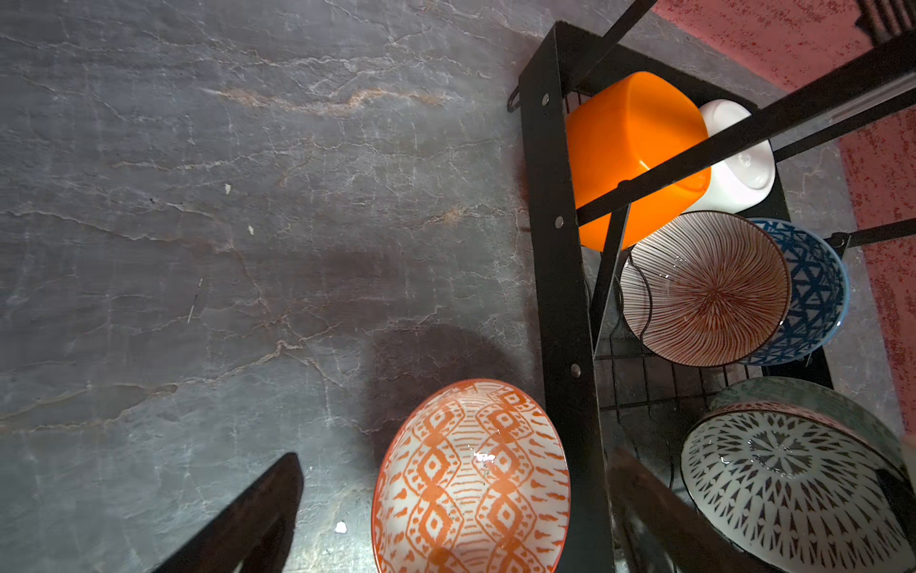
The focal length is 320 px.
The gap from the gripper tips to the orange-patterned bowl at (472, 486) is around 14.4 cm.
The side offset from the fingertips to the white bowl at (745, 174) works out to 26.8 cm right.
The gripper's remaining advance to be level with the white bowl at (745, 174) is 24.3 cm.
I need to move sideways to line up with the dish rack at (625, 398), and the move is 14.7 cm right.
